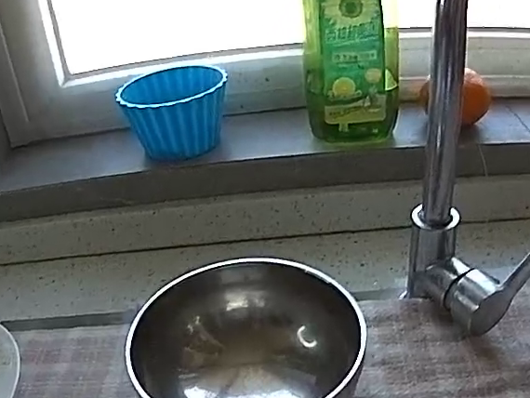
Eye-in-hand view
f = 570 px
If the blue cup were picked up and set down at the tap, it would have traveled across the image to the right.
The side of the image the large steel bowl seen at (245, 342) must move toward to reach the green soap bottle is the right.
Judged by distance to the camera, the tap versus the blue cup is closer.
